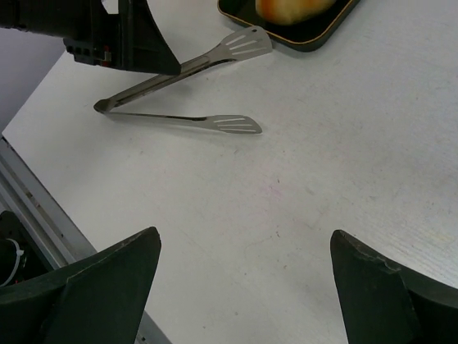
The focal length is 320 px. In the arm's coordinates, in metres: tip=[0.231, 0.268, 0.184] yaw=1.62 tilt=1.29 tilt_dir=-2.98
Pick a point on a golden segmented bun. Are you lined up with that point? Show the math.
Golden segmented bun: pixel (279, 16)
Spot straight below the gripper: (318, 284)
Error right in the image: about -0.016 m
Error up in the image: about 0.299 m
Image right, in the arm's axes = (cos(yaw), sin(yaw)) = (cos(1.62), sin(1.62)) = (-0.049, 0.999)
Image up, in the arm's axes = (-sin(yaw), cos(yaw)) = (-0.999, -0.049)
Move = error right * image right + error up * image up = -0.016 * (-0.049, 0.999) + 0.299 * (-0.999, -0.049) = (-0.298, -0.031) m
New position = tip + move = (0.231, 0.268) + (-0.298, -0.031) = (-0.067, 0.237) m
Length of the move = sqrt((-0.298)^2 + (-0.031)^2) = 0.300 m
Lined up (within 0.02 m)? 0.300 >= 0.02, so no
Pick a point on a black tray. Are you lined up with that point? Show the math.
Black tray: pixel (307, 36)
Spot straight below the gripper: (318, 284)
Error right in the image: about 0.010 m (measured parallel to the ground, though from here the point appears left of the landing spot)
Error up in the image: about 0.284 m
Image right, in the arm's axes = (cos(yaw), sin(yaw)) = (cos(1.62), sin(1.62)) = (-0.049, 0.999)
Image up, in the arm's axes = (-sin(yaw), cos(yaw)) = (-0.999, -0.049)
Move = error right * image right + error up * image up = 0.010 * (-0.049, 0.999) + 0.284 * (-0.999, -0.049) = (-0.284, -0.004) m
New position = tip + move = (0.231, 0.268) + (-0.284, -0.004) = (-0.053, 0.264) m
Length of the move = sqrt((-0.284)^2 + (-0.004)^2) = 0.284 m
Lined up (within 0.02 m)? 0.284 >= 0.02, so no
